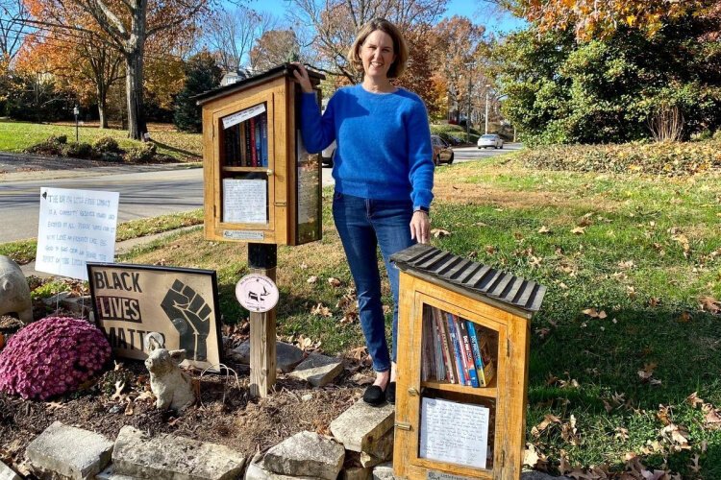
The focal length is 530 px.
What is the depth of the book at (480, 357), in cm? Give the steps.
Edges: (471, 321), (486, 386)
True size ≈ 25.7 cm
Apparent size = sqrt((486 - 471)^2 + (386 - 321)^2) = 67 px
Distance = focal length * true size / apparent size = 530 * 25.7 / 67 = 203.3 cm
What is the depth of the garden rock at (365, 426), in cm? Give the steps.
Edges: (329, 426), (393, 426)
True size ≈ 28.4 cm
Apparent size = 393 - 329 = 64 px
Distance = focal length * true size / apparent size = 530 * 28.4 / 64 = 235.2 cm
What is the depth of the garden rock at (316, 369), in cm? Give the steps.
Edges: (289, 374), (343, 366)
True size ≈ 32.1 cm
Apparent size = sqrt((343 - 289)^2 + (374 - 366)^2) = 55 px
Distance = focal length * true size / apparent size = 530 * 32.1 / 55 = 309.3 cm
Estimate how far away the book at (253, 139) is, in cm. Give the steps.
Edges: (251, 118), (254, 166)
True size ≈ 24.1 cm
Apparent size = sqrt((254 - 251)^2 + (166 - 118)^2) = 48 px
Distance = focal length * true size / apparent size = 530 * 24.1 / 48 = 266.1 cm
